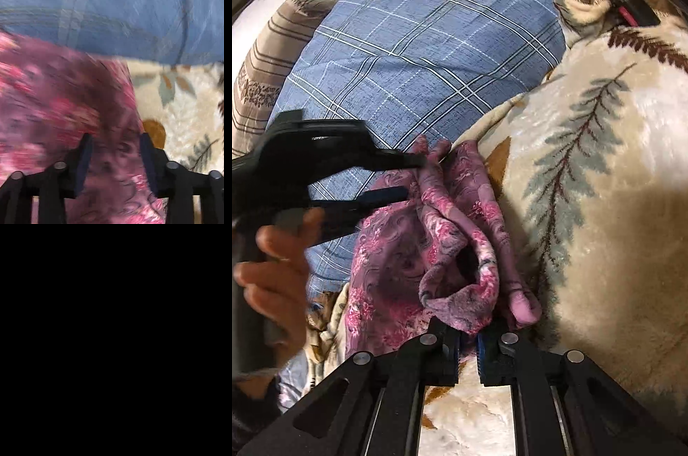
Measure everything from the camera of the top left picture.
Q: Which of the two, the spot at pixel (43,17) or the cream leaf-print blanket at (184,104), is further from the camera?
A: the cream leaf-print blanket at (184,104)
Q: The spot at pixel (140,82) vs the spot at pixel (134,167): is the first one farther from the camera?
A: yes
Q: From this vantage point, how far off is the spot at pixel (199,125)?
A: 247 millimeters
